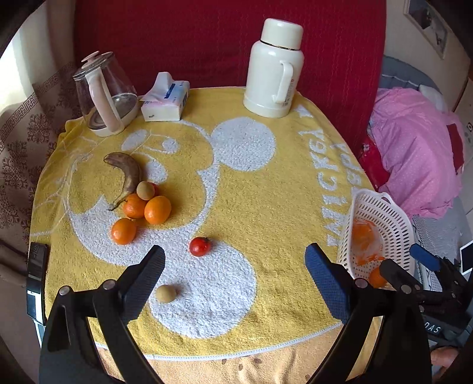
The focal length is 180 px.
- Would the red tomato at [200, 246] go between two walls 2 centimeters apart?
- No
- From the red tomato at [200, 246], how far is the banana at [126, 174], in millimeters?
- Approx. 184 millimeters
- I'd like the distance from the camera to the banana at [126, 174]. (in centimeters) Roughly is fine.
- Approx. 28 centimeters
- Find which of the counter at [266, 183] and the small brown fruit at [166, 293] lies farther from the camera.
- The counter
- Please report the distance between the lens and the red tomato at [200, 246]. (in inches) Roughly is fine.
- Approx. 9 inches
